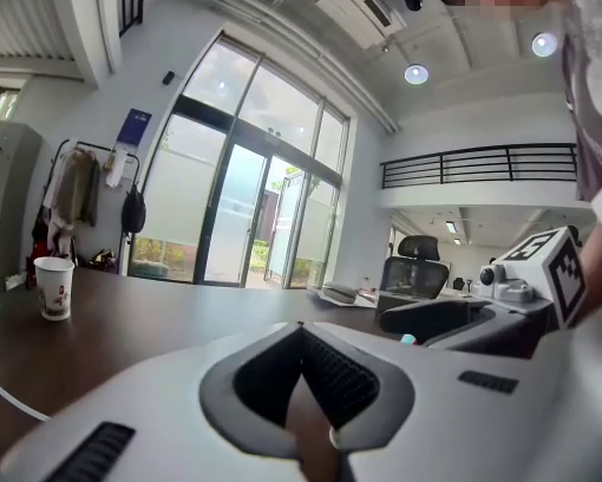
What depth would a depth sensor at the camera report for the spot at pixel [178, 152]? Round it.
=> Estimated at 2.1 m.
Estimate depth: the spot at pixel [311, 267]. Round it.
=> 3.7 m.
What's the range from the camera to the spot at pixel [136, 280]? Round it.
=> 0.4 m, roughly.
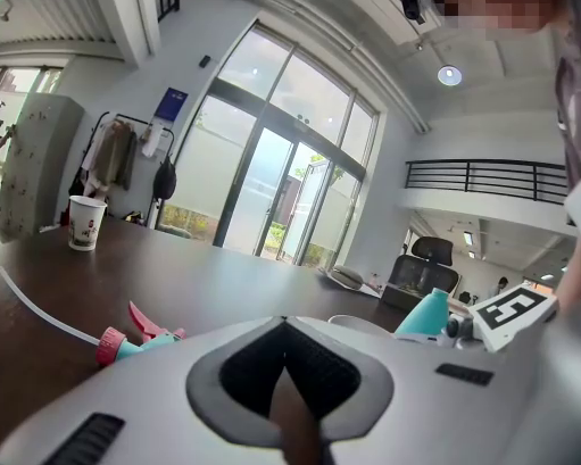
What depth would a depth sensor at the camera report for the spot at pixel [225, 180]? Round it.
=> Estimated at 2.5 m.
Estimate depth: the spot at pixel [180, 296]. Round it.
=> 0.2 m.
What's the range from the camera to the spot at pixel [197, 284]? Round it.
=> 0.3 m, roughly.
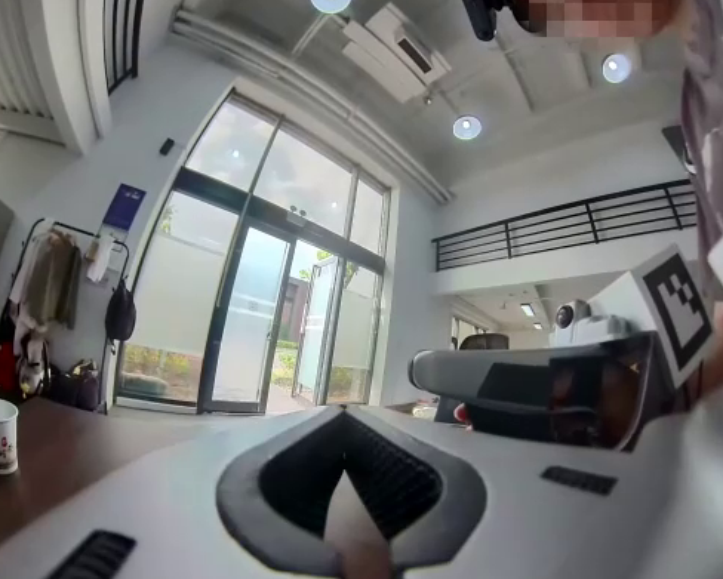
What depth would a depth sensor at the camera report for the spot at pixel [411, 218]? Round it.
=> Estimated at 4.5 m.
Estimate depth: the spot at pixel [308, 216]. Round it.
=> 3.3 m.
What's the range from the camera to the spot at pixel [378, 258]? Round it.
=> 4.0 m, roughly.
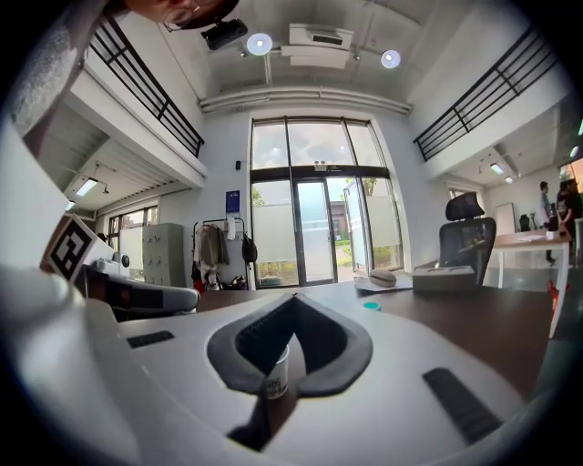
What depth would a depth sensor at the camera report for the spot at pixel [343, 115]? Round it.
=> Estimated at 3.2 m.
Estimate depth: the spot at pixel [313, 257]. Round it.
=> 2.9 m.
What's the range from the camera to the spot at pixel [381, 223]? Round it.
=> 2.9 m, roughly.
